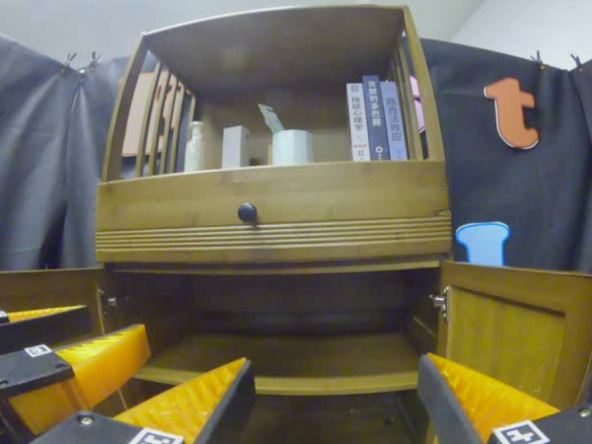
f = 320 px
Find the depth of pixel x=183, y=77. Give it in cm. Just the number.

85.0

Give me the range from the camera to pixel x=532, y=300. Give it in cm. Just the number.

20.1

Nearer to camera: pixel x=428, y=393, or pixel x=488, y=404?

pixel x=488, y=404

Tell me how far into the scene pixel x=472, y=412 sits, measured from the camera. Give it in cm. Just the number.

7.9

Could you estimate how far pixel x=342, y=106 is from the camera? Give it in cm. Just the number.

87.7

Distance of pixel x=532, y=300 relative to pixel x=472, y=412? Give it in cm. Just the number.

18.0

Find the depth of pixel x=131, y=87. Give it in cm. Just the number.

59.4

